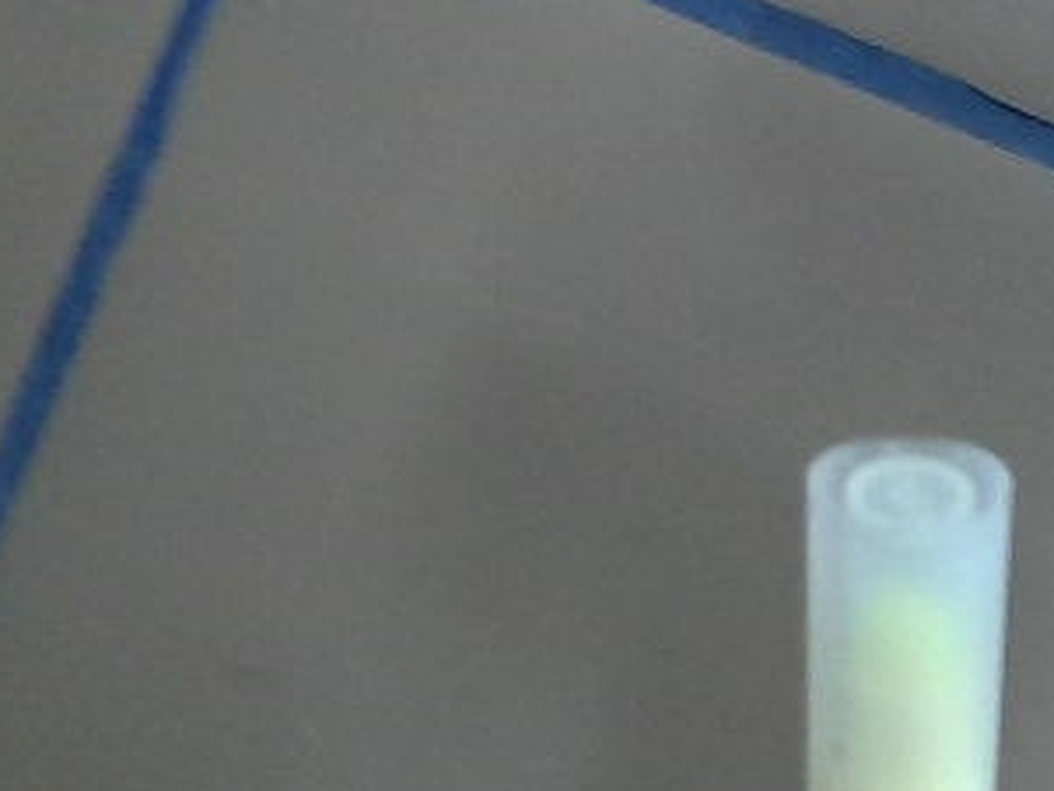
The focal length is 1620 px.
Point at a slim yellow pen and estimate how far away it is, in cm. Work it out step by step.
Location: (901, 512)
Endpoints: (807, 752), (996, 752)
Size in the image = 996 - 807 = 189 px
Real size ≈ 1.6 cm
Depth = focal length · real size / size in the image = 1620 · 1.6 / 189 = 13.7 cm
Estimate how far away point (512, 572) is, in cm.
33.9
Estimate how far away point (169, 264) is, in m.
0.353
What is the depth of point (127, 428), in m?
0.352
